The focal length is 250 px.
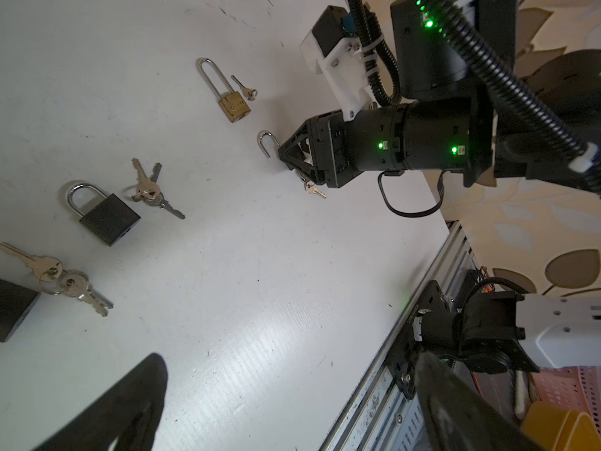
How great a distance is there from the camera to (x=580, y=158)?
0.474ft

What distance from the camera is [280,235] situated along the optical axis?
30.8 centimetres

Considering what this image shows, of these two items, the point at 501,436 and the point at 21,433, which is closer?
the point at 501,436

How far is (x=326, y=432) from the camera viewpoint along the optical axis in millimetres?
290

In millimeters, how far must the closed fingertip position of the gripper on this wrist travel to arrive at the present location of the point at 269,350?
192

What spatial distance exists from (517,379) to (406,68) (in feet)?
2.435

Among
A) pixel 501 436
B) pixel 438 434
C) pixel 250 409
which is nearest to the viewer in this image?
pixel 501 436

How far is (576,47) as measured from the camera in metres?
0.413

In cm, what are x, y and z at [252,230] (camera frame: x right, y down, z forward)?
(-5.5, 0.5, 28.7)

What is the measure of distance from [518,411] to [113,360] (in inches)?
30.80

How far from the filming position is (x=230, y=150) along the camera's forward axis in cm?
29.1

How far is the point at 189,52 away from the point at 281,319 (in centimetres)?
30.7

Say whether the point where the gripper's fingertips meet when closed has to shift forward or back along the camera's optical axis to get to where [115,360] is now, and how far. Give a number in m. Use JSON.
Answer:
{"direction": "forward", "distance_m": 0.098}

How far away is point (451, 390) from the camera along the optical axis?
0.245 ft

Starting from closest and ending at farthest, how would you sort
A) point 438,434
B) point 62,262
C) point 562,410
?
1. point 438,434
2. point 62,262
3. point 562,410

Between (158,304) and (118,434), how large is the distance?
0.167 m

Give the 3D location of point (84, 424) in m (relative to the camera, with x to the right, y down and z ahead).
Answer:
(-0.054, 0.046, 0.061)

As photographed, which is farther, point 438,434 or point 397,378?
point 397,378

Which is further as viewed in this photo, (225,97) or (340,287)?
(340,287)

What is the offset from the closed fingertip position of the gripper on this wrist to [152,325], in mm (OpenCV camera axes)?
(-123, 29, 117)

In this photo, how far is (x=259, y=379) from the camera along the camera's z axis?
257mm

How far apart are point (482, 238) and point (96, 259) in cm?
72.7

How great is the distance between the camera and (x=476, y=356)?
1.057ft

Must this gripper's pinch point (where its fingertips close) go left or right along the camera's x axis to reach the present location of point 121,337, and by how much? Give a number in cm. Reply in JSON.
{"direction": "left", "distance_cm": 14.1}

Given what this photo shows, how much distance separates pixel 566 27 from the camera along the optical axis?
408mm

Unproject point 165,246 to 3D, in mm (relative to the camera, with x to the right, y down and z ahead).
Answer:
(-126, 18, 230)

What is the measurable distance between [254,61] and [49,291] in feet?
1.074
